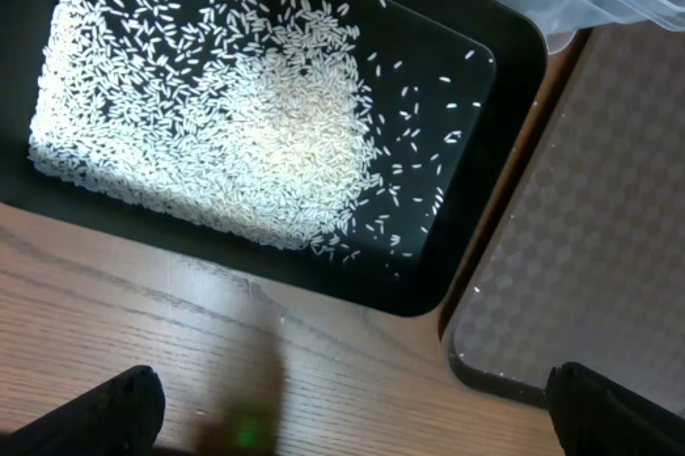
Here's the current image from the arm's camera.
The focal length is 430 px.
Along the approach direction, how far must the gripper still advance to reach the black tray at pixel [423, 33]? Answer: Approximately 21.8 cm.
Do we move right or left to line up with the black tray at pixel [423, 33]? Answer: right
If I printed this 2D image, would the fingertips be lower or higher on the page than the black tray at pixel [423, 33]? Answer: Lower.
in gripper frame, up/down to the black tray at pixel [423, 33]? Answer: 7.0 cm up.
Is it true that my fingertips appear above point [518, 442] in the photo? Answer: Yes.
